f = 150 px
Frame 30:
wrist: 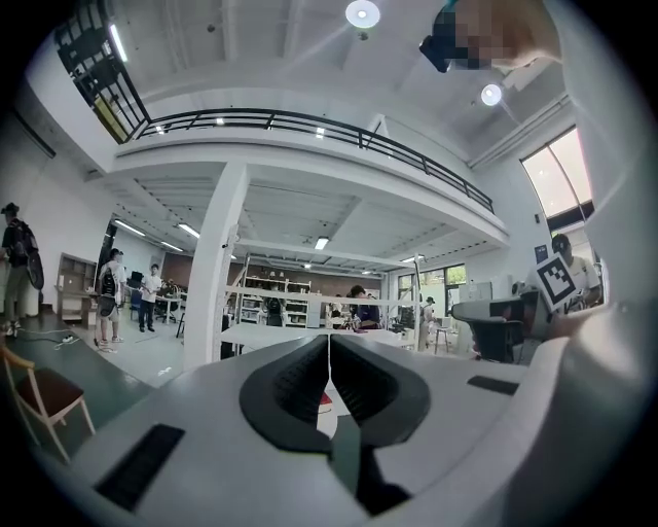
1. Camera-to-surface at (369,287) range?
6.59m
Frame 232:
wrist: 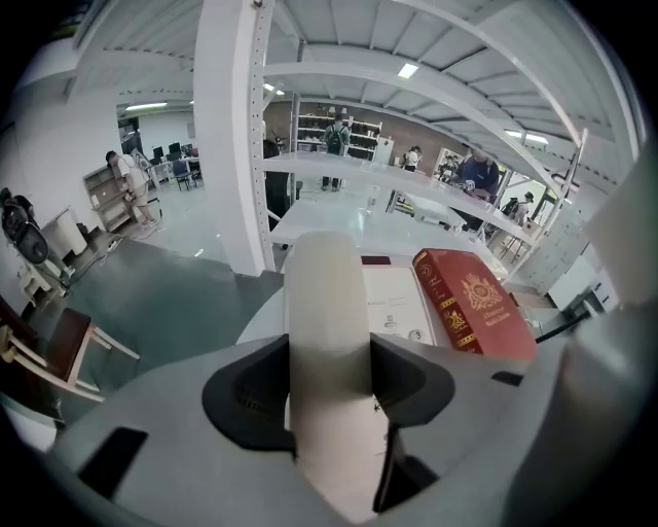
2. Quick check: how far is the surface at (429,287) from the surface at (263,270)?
1.10m
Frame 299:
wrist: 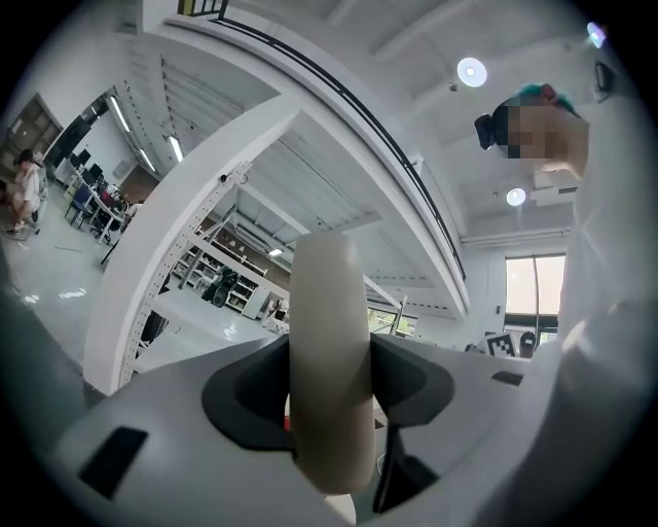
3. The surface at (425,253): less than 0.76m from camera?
nope
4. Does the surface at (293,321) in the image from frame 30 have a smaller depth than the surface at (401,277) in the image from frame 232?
nope
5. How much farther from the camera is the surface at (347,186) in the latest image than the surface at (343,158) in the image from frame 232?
0.88m
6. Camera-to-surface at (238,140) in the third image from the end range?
1.28m
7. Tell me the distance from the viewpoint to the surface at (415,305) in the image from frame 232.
0.15m
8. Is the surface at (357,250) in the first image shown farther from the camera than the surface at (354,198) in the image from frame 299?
yep
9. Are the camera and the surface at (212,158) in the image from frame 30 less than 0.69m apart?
nope
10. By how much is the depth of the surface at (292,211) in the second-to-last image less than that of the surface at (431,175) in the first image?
1.11m
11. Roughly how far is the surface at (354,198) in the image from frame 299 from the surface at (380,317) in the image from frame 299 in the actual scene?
4.89m
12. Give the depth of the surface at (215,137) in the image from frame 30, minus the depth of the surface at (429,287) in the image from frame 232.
0.96m
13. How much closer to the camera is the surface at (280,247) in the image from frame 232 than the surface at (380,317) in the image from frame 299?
3.60m
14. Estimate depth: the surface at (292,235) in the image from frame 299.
1.19m
